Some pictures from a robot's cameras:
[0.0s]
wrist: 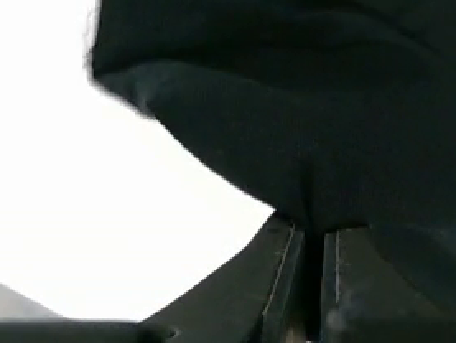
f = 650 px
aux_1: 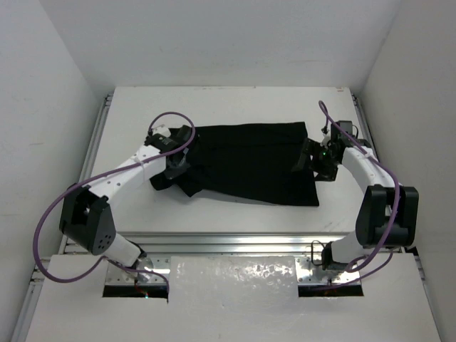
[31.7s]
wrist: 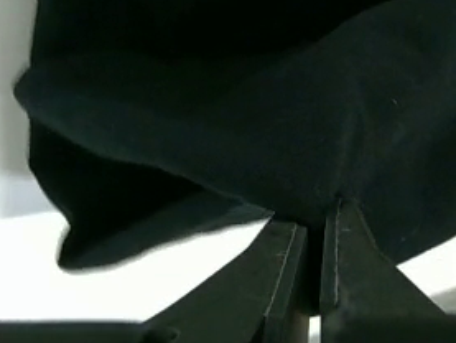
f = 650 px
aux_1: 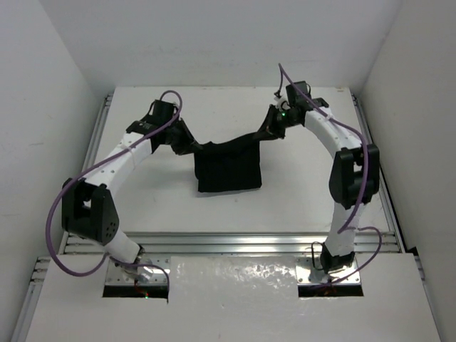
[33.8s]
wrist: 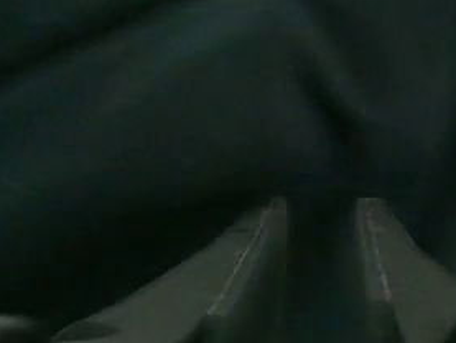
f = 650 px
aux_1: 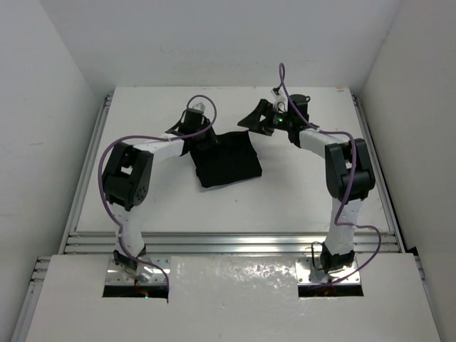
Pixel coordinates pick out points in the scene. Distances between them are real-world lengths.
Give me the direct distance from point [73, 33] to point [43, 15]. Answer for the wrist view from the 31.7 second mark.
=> roughly 12 mm
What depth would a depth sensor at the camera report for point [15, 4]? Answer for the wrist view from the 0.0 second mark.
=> roughly 272 mm
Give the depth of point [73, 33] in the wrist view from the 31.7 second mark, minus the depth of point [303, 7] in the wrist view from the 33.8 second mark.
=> 102 mm
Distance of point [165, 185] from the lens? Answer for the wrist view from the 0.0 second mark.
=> roughly 286 mm
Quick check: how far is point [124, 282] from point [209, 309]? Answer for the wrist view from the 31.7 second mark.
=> roughly 276 mm
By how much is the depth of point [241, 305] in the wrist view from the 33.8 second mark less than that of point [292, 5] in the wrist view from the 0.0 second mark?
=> 157 mm
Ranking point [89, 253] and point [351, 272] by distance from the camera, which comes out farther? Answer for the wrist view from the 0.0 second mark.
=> point [89, 253]
